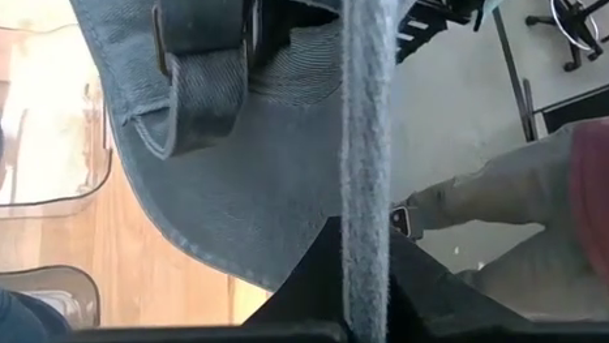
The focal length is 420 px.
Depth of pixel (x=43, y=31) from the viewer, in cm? 47.8 cm
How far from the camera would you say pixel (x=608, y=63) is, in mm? 3001 mm
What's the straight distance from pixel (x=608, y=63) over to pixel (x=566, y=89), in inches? 28.8 in
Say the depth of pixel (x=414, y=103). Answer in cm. 197.0 cm
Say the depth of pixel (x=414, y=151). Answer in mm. 1878 mm
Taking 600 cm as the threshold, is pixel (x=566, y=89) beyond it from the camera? no
